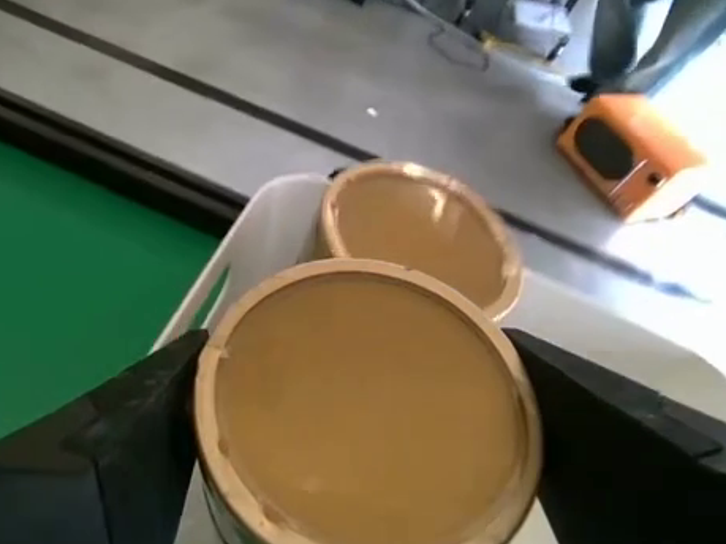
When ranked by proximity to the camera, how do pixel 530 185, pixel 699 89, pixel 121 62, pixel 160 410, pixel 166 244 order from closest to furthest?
pixel 160 410
pixel 166 244
pixel 121 62
pixel 530 185
pixel 699 89

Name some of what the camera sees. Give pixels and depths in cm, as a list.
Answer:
- white tray (261, 222): 19.3 cm
- tan-lid spice jar (367, 399): 9.5 cm

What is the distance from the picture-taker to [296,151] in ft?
5.605

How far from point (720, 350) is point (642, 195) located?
612mm

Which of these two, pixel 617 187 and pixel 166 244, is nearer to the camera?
pixel 166 244

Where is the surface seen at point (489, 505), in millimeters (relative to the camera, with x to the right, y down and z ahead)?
(20, 38, 87)

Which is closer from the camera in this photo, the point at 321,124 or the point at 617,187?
the point at 321,124

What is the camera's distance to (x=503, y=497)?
0.286 ft

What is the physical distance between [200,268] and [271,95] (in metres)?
1.745

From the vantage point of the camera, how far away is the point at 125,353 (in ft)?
0.717

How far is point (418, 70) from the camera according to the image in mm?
2353

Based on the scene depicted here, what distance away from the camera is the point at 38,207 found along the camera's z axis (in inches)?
9.63

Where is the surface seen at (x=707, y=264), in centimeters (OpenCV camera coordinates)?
(133.8, -2.9, 215.4)

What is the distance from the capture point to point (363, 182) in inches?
6.25

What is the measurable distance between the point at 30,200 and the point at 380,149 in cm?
170.0

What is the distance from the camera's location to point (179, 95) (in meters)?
1.677

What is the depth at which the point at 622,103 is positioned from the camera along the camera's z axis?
222.5cm

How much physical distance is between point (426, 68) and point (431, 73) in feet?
0.137
